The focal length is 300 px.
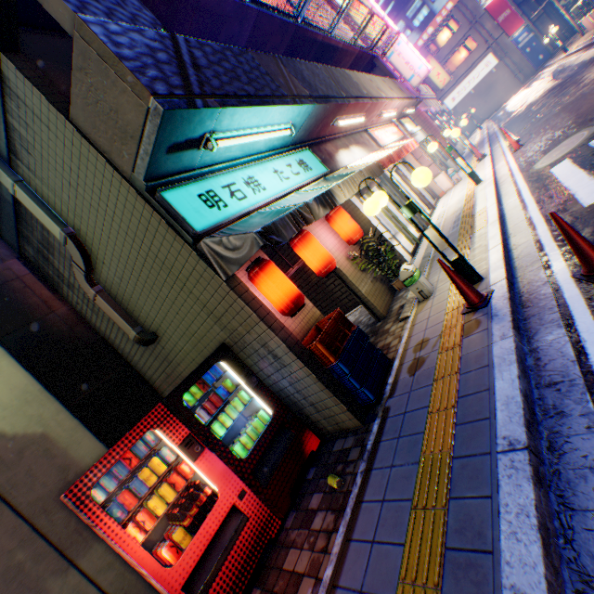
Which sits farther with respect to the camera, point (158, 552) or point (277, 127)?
point (277, 127)

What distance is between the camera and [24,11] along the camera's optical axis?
4.11 metres

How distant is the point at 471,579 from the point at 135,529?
2915 mm

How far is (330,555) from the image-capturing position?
2697 mm

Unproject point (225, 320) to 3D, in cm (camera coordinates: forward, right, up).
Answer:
(423, -102, -34)

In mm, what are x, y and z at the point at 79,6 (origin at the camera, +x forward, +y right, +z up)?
(3229, -2366, 3163)

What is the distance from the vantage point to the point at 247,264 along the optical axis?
5086 mm

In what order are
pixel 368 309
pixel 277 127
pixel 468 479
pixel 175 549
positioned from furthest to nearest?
1. pixel 368 309
2. pixel 277 127
3. pixel 175 549
4. pixel 468 479

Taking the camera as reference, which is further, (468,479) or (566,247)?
(566,247)

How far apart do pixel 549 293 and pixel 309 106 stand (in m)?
4.95

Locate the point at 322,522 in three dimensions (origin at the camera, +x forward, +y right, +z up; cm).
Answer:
(313, 27, -238)

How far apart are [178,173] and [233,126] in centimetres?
102

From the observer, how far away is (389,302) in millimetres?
7145

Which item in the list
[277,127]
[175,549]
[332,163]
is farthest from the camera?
[332,163]

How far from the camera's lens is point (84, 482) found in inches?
109

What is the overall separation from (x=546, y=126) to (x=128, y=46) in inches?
520

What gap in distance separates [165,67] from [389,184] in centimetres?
894

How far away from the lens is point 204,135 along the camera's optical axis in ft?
12.7

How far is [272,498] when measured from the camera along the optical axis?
364 centimetres

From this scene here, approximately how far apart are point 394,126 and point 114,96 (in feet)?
44.1

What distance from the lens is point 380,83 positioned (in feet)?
36.3

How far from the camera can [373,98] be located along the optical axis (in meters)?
9.09

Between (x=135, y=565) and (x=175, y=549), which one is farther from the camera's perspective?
(x=135, y=565)
